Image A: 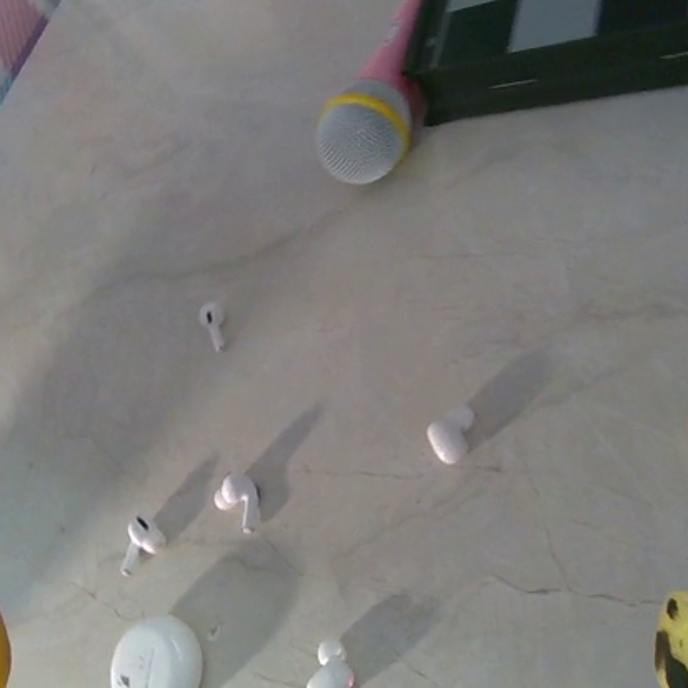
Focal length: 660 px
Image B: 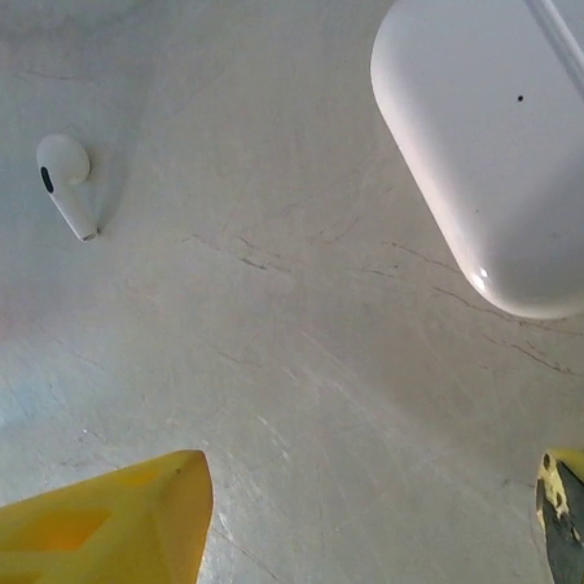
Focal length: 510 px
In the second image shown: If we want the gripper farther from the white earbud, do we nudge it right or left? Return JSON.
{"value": "right"}
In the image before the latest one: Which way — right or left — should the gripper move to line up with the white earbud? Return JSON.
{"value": "left"}
